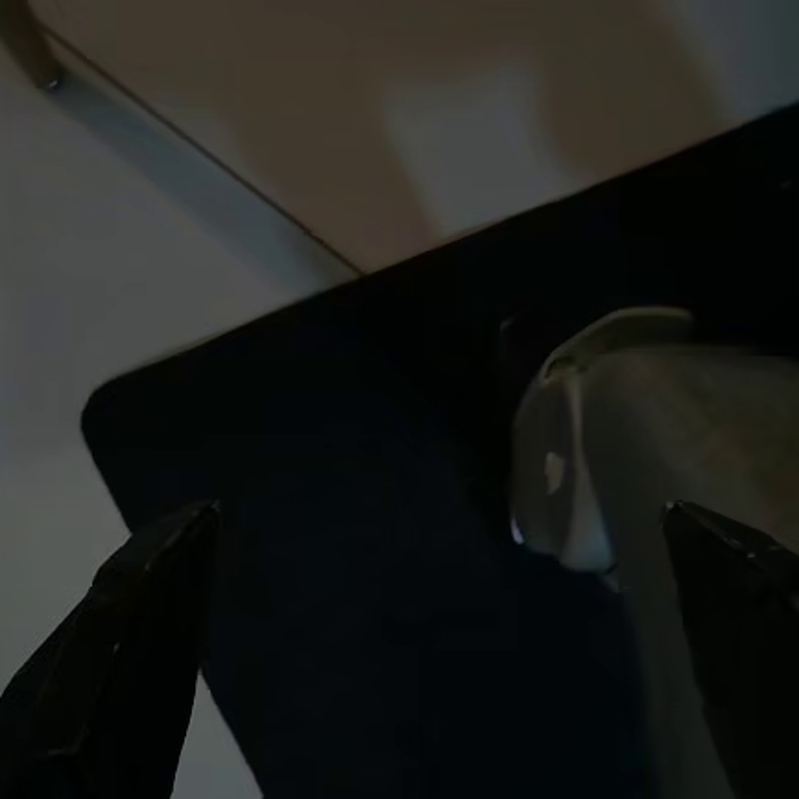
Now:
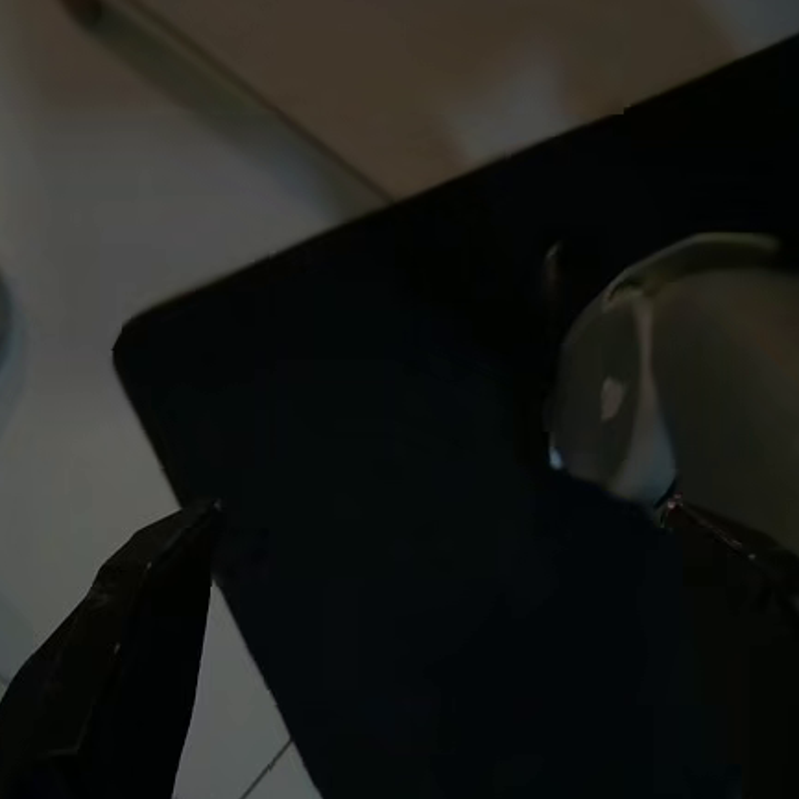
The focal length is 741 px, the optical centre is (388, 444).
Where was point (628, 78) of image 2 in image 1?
[594, 155]
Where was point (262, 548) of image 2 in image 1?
[231, 613]
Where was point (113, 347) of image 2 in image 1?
[81, 414]
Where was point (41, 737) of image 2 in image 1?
on the gripper
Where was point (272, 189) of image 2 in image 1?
[239, 260]
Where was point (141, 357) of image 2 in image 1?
[107, 422]
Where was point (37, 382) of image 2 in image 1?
[2, 451]
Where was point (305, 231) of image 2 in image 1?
[273, 302]
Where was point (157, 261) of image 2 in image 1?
[124, 331]
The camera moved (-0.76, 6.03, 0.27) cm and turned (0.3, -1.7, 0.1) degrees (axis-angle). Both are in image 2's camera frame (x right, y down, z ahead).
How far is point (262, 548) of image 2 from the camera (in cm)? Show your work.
Same point in image 1: (231, 613)
Lens distortion: small
Without the rotation = (231, 613) rotated by (-0.3, 1.7, -0.1) degrees = (254, 616)
Shift in y = 616 - 548 = 68 px
Pixels from centre = 616 - 444 = 172 px
Depth = (focal length * move down - pixels from centre * move ahead) / shift = (741 * 6.03 - 172 * 0.27) / 68 = (4468.23 - 46.44) / 68 = 4421.79 / 68 = 65.0 cm
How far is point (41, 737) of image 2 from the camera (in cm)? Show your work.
Same point in image 1: it moves with the camera, so can't triangulate
Depth ≈ 6.5 cm
